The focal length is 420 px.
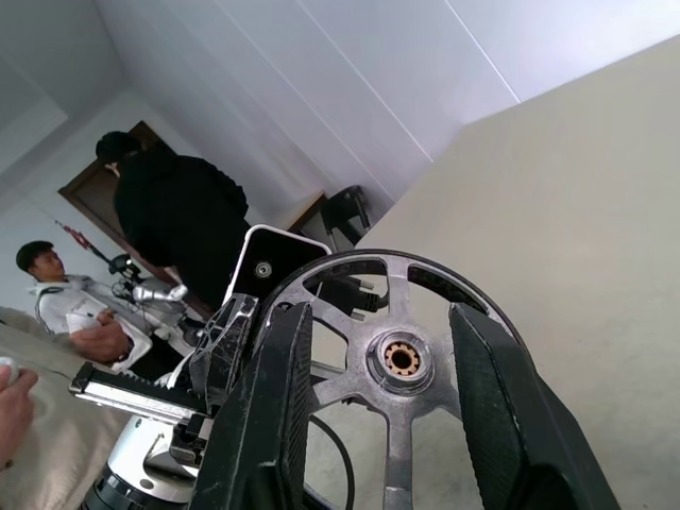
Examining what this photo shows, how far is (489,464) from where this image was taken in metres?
0.076

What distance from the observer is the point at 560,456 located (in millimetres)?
62

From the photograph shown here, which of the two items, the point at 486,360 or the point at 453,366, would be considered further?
the point at 453,366

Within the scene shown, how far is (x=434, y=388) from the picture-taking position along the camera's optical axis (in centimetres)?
10.0

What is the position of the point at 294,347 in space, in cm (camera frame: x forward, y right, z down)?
(8.1, -0.8, 1.8)

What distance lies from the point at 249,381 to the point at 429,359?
0.047m

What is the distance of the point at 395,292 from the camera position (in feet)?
0.364

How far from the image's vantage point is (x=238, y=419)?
6.8 centimetres

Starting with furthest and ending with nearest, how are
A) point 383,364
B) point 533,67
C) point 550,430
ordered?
point 533,67 > point 383,364 > point 550,430

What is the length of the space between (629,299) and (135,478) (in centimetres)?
32.2

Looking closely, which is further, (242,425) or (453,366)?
(453,366)

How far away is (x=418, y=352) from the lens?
0.102 metres

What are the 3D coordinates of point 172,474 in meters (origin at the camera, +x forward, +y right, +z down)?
(0.229, -0.089, 0.121)

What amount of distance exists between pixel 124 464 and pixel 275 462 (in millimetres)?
214

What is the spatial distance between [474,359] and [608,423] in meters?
0.204

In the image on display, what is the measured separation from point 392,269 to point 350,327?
2.0 centimetres

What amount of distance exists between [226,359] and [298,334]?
0.041 meters

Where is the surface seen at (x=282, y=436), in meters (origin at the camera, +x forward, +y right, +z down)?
(0.064, -0.008, 0.028)

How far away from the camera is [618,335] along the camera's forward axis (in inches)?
10.42

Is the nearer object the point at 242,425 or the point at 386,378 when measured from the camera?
the point at 242,425

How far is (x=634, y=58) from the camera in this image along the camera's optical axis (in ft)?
1.769

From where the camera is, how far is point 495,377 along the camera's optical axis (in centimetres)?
7.4

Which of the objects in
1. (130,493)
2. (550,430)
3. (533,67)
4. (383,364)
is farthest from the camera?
(533,67)
